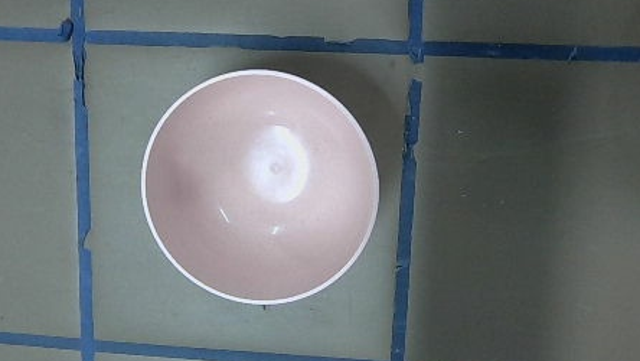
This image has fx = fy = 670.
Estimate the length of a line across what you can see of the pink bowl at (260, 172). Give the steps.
Real span ≈ 14.8 cm
Edges: (175, 102), (345, 272)
Apparent span = √((345 - 175)² + (272 - 102)²) = 240 px
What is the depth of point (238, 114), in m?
0.461
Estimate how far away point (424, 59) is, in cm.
45.9
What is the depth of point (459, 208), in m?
0.476
